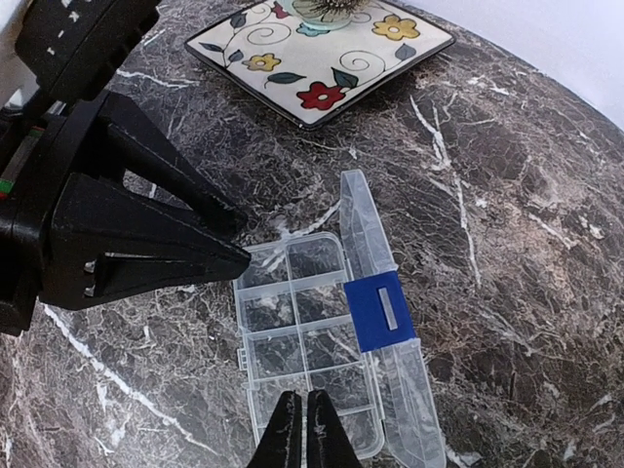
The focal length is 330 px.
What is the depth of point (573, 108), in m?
0.25
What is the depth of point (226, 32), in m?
0.31
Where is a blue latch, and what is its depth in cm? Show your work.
Pixel: (375, 297)
Endpoints: (352, 318), (407, 303)
Span in the image = √((407 − 352)² + (318 − 303)²) = 57 px
Physical span ≈ 1.9 cm
Depth = focal length × physical span ÷ span in the image = 330 × 1.9 ÷ 57 = 11.0 cm
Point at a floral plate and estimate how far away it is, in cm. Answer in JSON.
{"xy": [308, 73], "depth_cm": 27.1}
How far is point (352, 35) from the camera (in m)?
0.30
